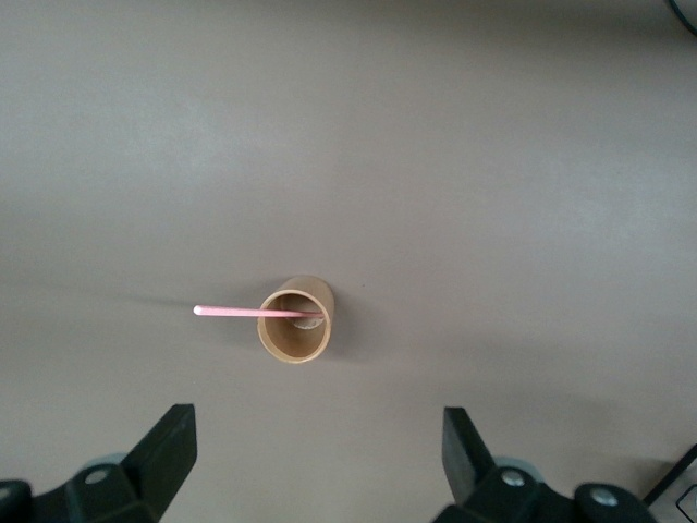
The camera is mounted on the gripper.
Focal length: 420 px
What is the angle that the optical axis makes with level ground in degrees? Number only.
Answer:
83
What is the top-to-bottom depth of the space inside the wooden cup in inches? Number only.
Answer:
4.5
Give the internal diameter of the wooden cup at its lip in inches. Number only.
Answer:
2.9
